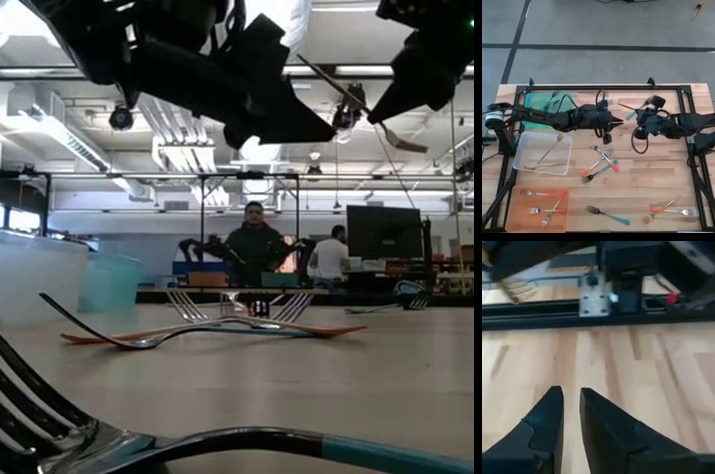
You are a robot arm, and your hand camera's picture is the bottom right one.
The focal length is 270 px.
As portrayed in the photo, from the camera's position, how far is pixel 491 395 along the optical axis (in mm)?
357

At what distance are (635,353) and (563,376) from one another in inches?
4.66

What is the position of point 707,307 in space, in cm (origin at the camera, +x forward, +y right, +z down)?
(48.1, 17.7, -8.5)

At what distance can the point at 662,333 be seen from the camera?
46.9 cm

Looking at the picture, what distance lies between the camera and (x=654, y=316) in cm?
48.4

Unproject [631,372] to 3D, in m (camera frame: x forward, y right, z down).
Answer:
(0.396, 0.045, 0.021)

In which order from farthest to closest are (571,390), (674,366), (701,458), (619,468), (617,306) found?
(617,306) > (674,366) > (571,390) > (619,468) > (701,458)

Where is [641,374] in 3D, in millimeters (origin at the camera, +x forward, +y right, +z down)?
(392, 58, 25)

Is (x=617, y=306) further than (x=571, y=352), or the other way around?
(x=617, y=306)

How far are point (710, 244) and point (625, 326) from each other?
1.145 feet

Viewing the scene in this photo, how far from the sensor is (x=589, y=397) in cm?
9.6

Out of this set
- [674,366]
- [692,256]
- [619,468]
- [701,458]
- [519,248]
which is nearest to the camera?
[701,458]

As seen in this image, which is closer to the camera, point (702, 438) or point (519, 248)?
point (519, 248)

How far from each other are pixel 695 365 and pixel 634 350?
0.284 ft

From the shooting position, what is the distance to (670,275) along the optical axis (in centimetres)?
16.4

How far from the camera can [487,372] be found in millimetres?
392

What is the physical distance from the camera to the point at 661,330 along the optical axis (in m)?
0.475

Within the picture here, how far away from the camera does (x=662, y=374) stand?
0.393 metres

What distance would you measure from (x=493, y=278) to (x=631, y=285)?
35.9cm

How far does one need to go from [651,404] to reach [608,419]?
0.283m

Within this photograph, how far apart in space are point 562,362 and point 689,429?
195mm

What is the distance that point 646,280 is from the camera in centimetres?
58.9

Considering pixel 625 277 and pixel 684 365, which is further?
pixel 625 277
